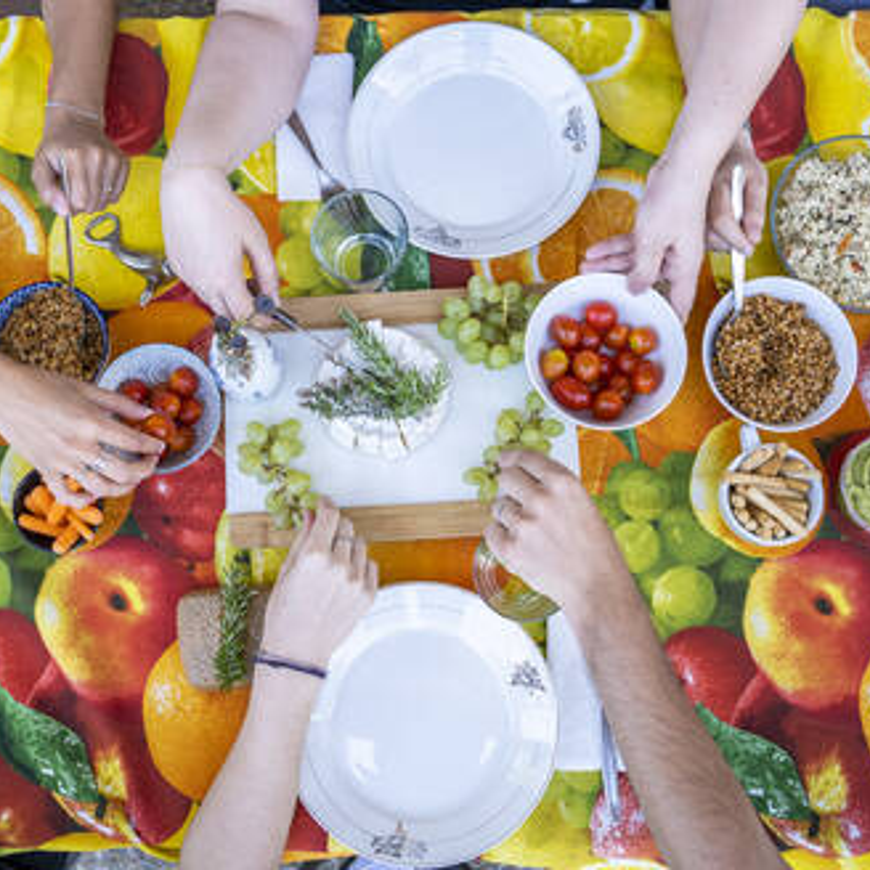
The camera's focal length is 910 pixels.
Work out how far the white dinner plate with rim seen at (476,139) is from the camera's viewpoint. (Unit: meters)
0.918
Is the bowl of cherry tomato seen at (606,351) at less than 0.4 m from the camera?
No
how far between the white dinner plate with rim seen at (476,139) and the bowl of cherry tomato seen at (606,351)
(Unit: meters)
0.262
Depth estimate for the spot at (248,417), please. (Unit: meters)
0.880
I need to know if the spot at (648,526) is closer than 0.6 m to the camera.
No
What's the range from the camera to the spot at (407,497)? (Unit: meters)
0.867
